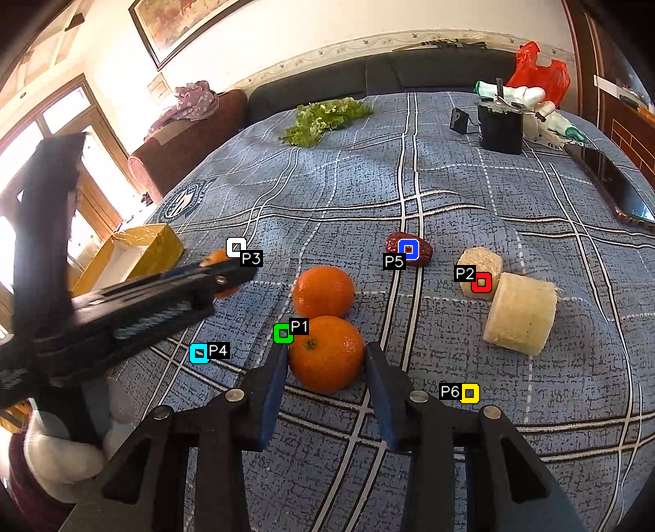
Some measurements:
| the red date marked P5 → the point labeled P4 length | 16.3 cm |
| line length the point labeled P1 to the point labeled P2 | 12.0 cm |
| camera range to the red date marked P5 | 14.7 cm |
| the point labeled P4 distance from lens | 16.6 cm |
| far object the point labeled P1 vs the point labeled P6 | the point labeled P1 |
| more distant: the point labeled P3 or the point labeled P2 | the point labeled P3 |
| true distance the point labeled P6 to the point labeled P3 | 22.1 cm |
